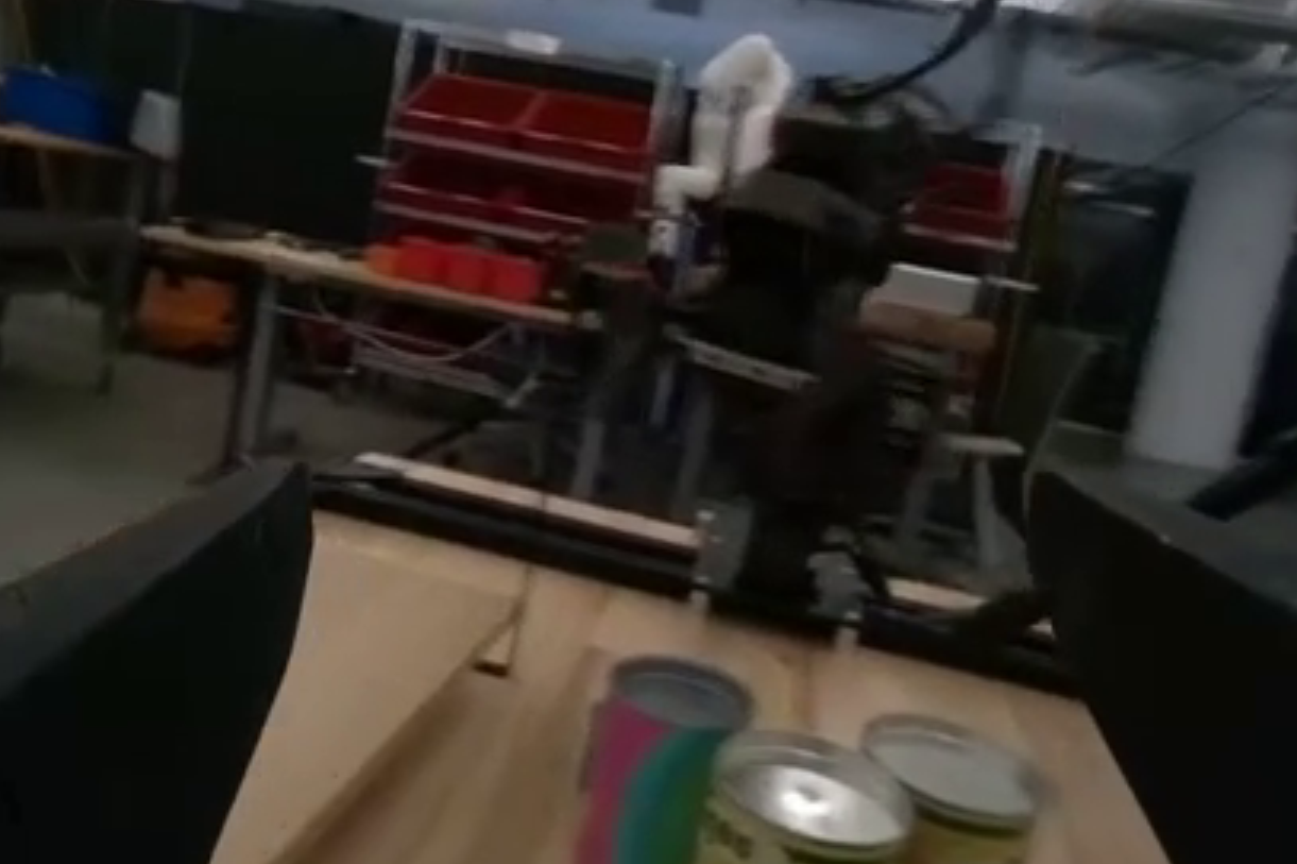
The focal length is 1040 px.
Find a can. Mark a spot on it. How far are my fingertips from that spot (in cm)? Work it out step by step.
Where the fingertips would meet: pixel (694, 522), depth ≈ 11.0 cm
Can: pixel (807, 811), depth ≈ 33.5 cm
Ahead = object depth − fingertip depth = 33.5 − 11.0 = 22.5 cm
Right of the fingertips ≈ 5.8 cm
Down from the fingertips ≈ 13.4 cm
Straight-line distance = √(ahead² + right² + down²) = √(22.5² + 5.8² + 13.4²) = 26.8 cm
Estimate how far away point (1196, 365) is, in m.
4.737
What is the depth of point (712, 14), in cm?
479.6
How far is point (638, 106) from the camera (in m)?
3.633
